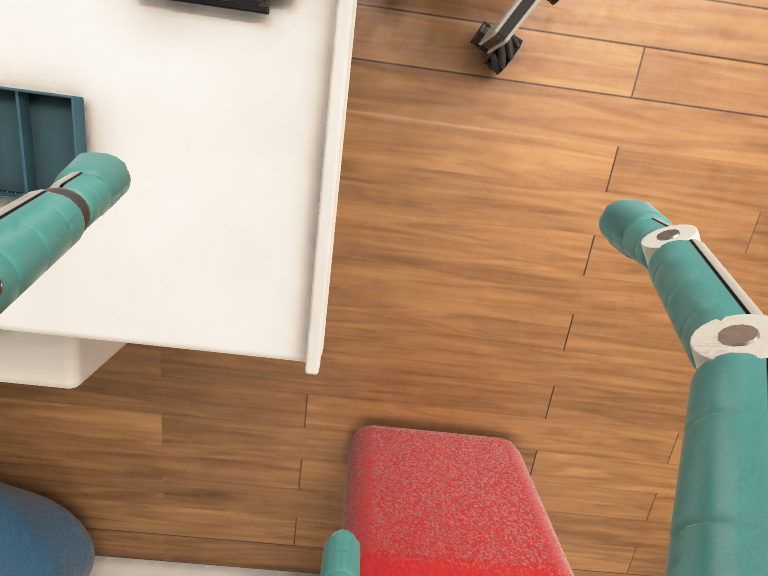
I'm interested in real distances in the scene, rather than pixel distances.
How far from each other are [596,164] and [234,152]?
1133 mm

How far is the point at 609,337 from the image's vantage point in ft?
5.242

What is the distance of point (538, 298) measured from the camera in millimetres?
1551

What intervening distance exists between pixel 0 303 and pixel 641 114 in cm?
159.5

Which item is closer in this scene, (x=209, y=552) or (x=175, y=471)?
(x=175, y=471)

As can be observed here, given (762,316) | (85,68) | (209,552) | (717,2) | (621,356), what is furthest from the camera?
(209,552)

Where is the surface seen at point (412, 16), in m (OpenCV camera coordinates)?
(0.075, -0.714, 1.293)

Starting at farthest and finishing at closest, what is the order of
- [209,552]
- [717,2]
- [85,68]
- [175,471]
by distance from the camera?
[209,552] > [175,471] > [717,2] > [85,68]

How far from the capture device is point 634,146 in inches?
55.42

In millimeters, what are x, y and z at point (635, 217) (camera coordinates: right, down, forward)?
(73, -20, 143)

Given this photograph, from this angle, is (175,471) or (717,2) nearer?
(717,2)

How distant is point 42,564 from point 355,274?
1.281 metres

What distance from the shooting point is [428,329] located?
157.8 cm

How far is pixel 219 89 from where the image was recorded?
2.065 ft

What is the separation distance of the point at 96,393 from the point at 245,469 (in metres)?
0.558

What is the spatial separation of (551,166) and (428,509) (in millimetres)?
1014

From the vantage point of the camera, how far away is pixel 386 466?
144.2 cm

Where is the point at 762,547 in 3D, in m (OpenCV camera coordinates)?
(0.040, 0.027, 0.052)

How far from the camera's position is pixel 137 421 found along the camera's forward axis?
1.667 meters

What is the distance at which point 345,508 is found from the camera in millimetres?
1350

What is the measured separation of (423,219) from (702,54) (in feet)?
2.858

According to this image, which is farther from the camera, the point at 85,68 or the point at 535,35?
the point at 535,35

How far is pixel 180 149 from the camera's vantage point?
2.139 feet
